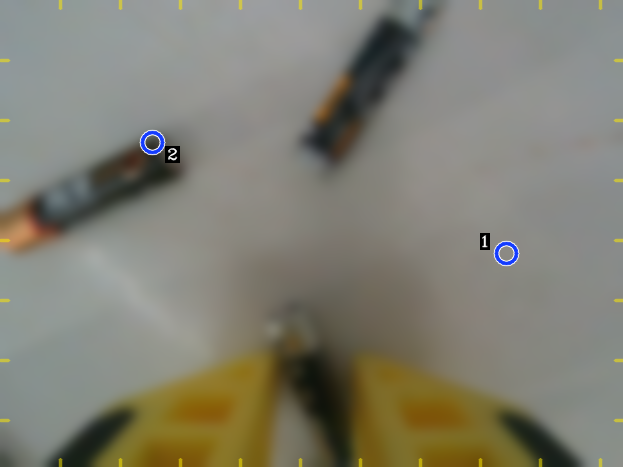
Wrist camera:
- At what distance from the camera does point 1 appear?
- About 0.087 m.
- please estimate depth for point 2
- About 0.079 m.
